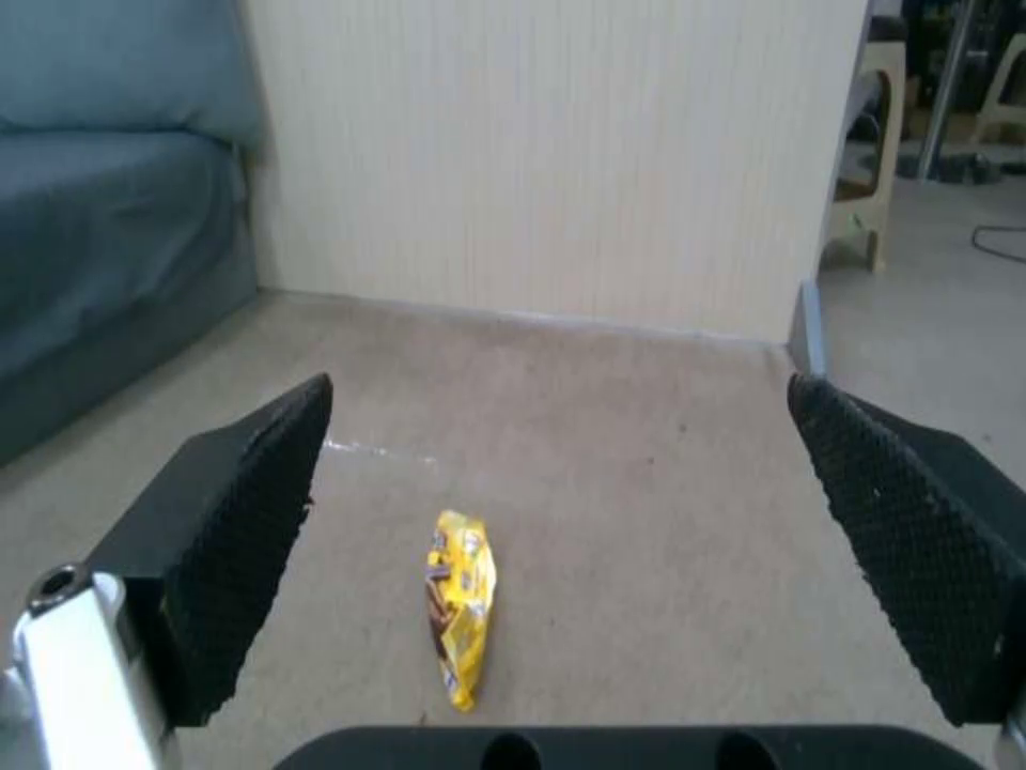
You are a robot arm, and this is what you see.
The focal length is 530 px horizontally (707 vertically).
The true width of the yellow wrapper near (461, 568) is 0.068 meters.
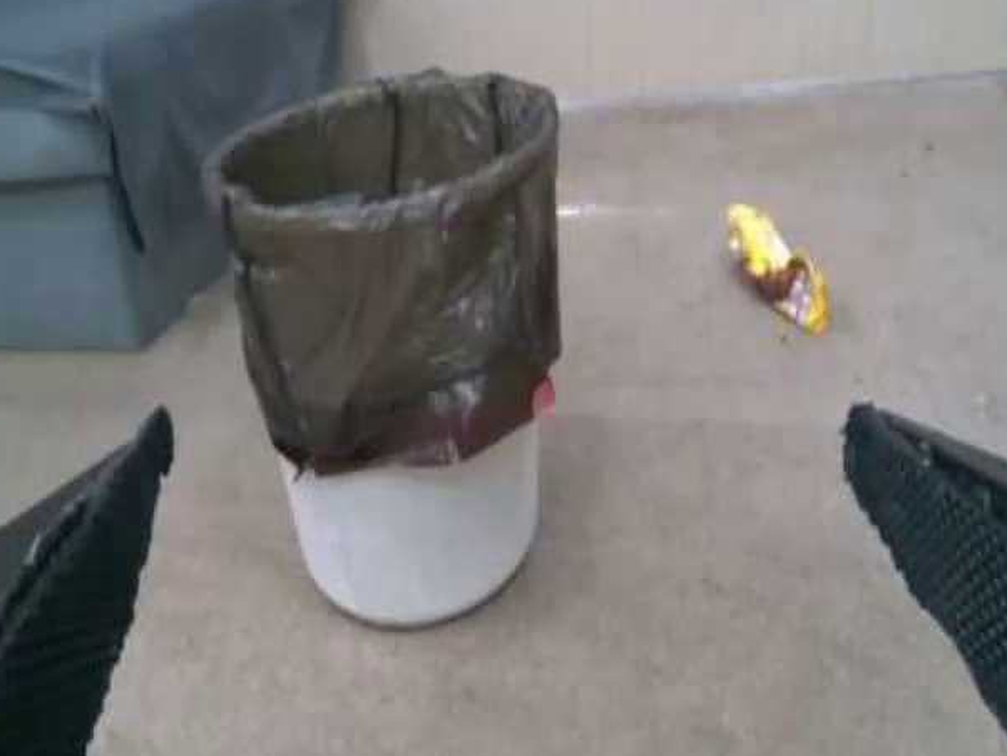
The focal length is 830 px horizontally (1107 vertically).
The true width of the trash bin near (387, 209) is 0.206 meters.
